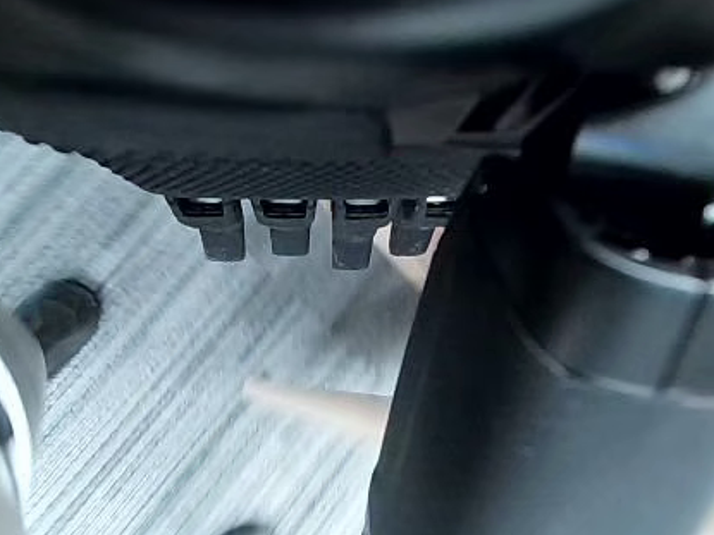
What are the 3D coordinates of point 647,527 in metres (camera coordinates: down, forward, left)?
(0.025, 0.049, -0.028)

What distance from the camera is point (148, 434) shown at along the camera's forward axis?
526 mm

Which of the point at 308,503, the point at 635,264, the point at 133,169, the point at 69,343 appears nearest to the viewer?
the point at 635,264

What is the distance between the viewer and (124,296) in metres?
0.537

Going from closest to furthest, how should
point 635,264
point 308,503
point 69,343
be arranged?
point 635,264
point 69,343
point 308,503

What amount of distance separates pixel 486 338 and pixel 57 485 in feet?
1.903

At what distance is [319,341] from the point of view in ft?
2.040

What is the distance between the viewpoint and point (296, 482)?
0.586 metres

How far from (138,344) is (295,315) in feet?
0.595

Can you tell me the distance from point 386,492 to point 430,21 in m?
0.052

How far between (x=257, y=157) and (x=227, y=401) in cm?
54.7

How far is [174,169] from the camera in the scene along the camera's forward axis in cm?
7.6

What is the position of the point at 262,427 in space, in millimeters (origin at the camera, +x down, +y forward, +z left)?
(186, 578, 110)

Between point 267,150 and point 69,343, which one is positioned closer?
point 267,150

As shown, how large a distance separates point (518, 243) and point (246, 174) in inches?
1.66

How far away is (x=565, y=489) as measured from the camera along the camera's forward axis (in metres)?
0.047

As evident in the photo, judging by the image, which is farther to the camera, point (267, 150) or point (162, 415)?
point (162, 415)

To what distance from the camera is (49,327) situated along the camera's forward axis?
1.553ft

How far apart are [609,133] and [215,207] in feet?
0.307

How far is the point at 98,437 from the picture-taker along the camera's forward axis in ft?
1.660

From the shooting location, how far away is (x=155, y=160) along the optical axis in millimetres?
69

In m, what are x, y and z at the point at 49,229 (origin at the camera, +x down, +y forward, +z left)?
(-0.039, 0.515, 0.314)

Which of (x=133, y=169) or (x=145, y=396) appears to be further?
(x=145, y=396)
